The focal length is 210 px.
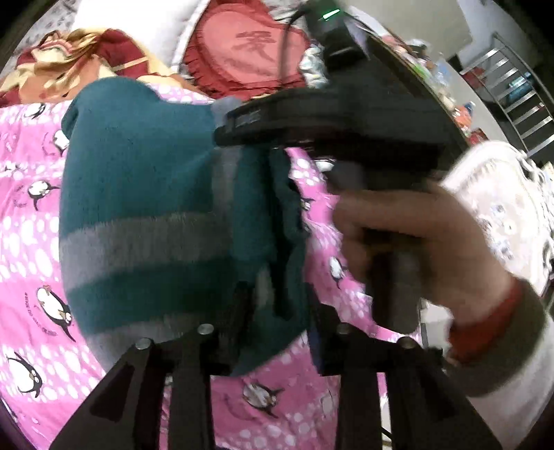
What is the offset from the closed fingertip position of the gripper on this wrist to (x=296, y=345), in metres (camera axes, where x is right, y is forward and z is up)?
(0.028, 0.109, -0.107)

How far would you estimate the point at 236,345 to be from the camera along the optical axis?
7.5 centimetres

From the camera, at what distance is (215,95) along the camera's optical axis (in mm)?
469

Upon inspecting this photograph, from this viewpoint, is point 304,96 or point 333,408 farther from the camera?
point 333,408

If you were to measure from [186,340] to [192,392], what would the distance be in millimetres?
28

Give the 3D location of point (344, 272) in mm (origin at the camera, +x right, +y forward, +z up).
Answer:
(113, 329, -65)

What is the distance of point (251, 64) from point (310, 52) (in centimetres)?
20.1

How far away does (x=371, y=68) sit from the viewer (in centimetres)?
6.9

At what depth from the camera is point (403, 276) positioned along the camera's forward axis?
0.344 feet

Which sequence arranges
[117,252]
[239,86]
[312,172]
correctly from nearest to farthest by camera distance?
[117,252] < [312,172] < [239,86]

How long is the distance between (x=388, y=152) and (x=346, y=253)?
0.069m

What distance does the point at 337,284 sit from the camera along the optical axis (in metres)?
0.320

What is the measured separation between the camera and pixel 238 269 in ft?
0.472

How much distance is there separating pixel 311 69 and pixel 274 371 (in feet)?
2.314

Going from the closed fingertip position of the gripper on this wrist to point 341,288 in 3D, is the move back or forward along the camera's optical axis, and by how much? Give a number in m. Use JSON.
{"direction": "forward", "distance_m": 0.196}

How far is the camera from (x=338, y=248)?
0.317m

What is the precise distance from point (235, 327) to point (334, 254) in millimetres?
252

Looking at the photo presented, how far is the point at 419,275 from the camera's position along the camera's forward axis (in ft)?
0.322

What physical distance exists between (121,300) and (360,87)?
163 millimetres

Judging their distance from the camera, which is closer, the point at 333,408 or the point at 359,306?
the point at 333,408

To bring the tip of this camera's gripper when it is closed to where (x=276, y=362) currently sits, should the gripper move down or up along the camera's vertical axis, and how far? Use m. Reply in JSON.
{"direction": "down", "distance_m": 0.120}

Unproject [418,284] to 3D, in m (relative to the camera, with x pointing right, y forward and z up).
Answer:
(0.082, 0.100, -0.029)

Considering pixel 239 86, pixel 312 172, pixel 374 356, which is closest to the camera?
pixel 374 356

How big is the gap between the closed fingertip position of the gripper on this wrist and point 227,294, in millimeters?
34

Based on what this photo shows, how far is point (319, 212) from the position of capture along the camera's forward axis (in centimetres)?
35.3

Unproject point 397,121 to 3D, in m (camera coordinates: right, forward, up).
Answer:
(0.048, 0.064, 0.043)

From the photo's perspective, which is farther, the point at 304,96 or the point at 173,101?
the point at 173,101
